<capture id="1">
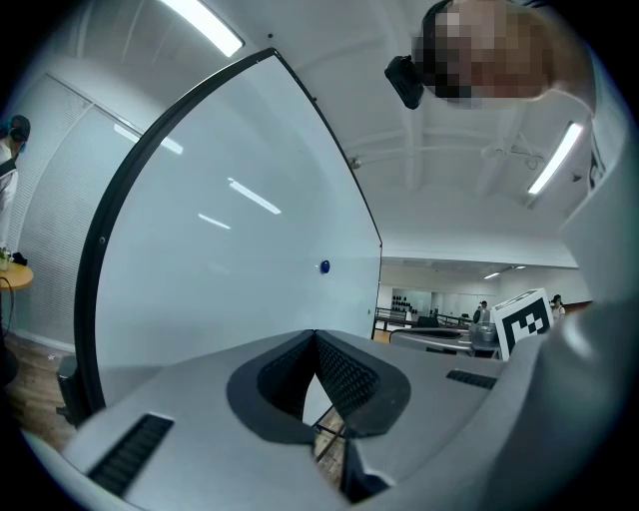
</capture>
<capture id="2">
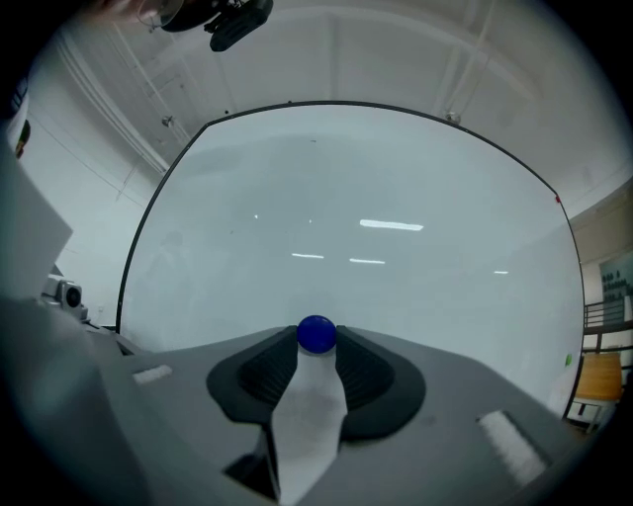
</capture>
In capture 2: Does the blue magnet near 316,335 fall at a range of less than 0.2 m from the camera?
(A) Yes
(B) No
A
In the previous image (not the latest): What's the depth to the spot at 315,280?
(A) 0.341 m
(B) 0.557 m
A
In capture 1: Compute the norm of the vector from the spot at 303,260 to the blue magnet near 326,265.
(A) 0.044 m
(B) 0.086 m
B
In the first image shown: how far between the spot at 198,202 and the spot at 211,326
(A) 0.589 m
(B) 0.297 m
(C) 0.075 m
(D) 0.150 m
D
